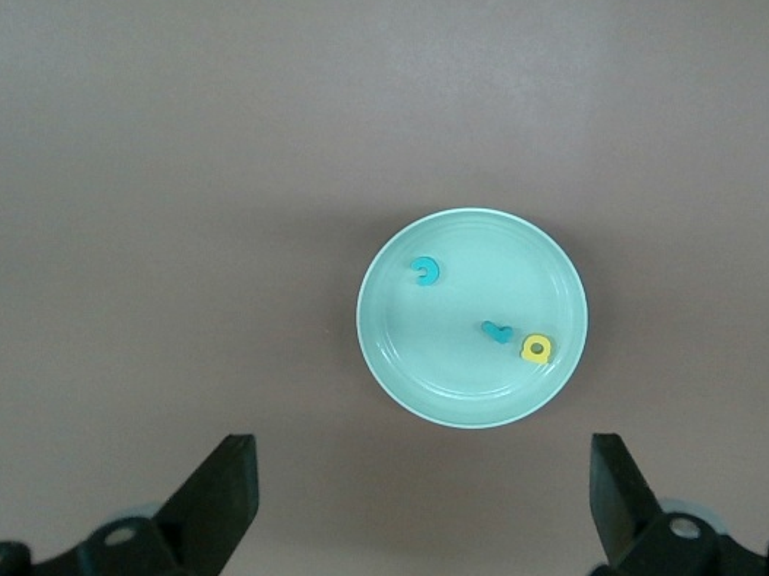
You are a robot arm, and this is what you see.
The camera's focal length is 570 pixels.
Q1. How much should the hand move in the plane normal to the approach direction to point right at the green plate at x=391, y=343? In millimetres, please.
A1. left 53, down 68

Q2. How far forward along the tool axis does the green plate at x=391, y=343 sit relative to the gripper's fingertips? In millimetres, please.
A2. 340

